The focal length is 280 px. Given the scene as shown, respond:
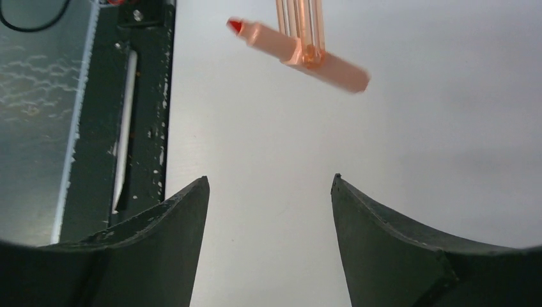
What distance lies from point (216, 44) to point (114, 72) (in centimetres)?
15.1

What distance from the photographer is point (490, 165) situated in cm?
32.7

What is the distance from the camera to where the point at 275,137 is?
13.82 inches

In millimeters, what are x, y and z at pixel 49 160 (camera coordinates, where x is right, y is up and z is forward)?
(-289, -9, 352)

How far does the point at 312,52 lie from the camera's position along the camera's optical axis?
12.2cm

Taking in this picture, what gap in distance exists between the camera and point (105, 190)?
0.34 m

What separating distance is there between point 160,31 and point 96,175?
0.747ft

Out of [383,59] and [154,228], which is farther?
[383,59]

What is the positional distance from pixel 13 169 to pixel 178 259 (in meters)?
0.39

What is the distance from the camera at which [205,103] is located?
0.37m

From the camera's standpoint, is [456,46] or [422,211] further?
[456,46]

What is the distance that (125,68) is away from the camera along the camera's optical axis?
391 mm

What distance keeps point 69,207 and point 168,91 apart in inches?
7.48

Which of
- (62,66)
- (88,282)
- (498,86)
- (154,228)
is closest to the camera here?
(88,282)

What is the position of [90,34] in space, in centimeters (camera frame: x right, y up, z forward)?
(-27.8, 18.0, 41.4)

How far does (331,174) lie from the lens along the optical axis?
0.33 meters

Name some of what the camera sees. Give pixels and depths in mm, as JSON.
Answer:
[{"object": "salmon pen", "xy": [332, 70], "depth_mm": 126}]

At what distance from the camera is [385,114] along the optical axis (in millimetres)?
354
